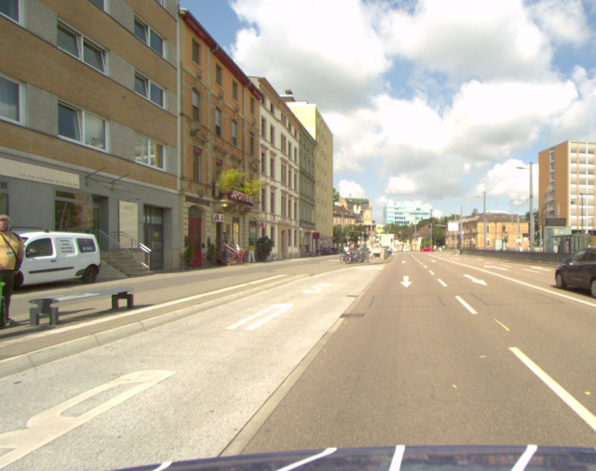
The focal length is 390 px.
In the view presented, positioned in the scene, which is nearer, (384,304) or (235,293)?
(384,304)

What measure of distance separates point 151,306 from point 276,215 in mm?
31926

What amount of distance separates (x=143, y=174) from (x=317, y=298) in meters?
14.0

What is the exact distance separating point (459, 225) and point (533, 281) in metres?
62.9

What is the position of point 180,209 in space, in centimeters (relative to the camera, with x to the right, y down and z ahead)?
(-639, -145, 2556)

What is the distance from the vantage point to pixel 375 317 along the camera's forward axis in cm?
893

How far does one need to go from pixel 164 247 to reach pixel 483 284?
17967 mm

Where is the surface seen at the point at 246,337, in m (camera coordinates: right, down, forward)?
(-0.83, 1.84, 7.48)

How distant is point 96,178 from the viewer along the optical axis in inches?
775

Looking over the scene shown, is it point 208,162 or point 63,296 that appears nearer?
point 63,296

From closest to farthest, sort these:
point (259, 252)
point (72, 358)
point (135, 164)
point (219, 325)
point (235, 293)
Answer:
point (72, 358), point (219, 325), point (235, 293), point (135, 164), point (259, 252)

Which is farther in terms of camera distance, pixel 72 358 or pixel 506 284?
pixel 506 284

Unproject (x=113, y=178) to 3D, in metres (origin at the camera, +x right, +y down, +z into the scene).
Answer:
(-7.80, -2.52, 20.52)

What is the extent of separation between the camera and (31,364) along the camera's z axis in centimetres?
569

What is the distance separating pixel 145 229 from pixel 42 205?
21.5 feet

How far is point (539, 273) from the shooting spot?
19.5m

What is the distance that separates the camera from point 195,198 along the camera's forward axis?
26701 mm

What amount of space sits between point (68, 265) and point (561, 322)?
584 inches

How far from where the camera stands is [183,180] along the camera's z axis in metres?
25.9

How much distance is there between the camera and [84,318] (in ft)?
30.8

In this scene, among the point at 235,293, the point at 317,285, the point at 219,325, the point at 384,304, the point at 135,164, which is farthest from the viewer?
the point at 135,164

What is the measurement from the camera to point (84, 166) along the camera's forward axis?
62.6 feet

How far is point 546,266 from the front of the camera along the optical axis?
25267mm
